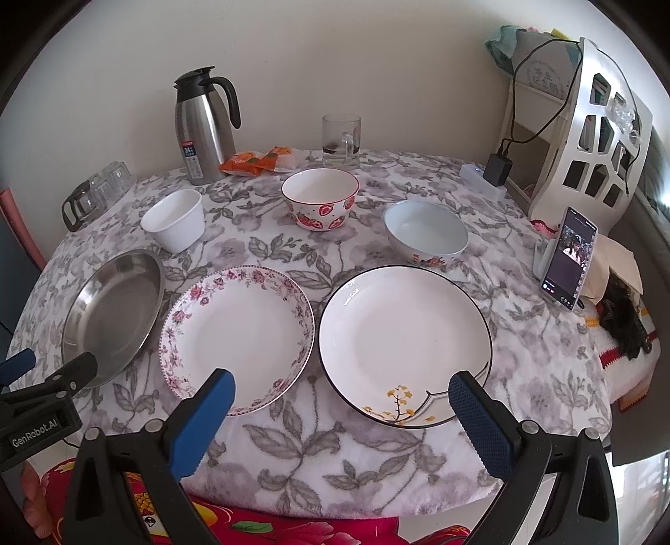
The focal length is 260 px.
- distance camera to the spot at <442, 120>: 52.0 centimetres
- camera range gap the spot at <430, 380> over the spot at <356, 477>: 5.5 centimetres
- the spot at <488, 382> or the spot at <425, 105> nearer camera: The spot at <488, 382>
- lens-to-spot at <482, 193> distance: 47.1 centimetres
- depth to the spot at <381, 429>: 21.5 centimetres
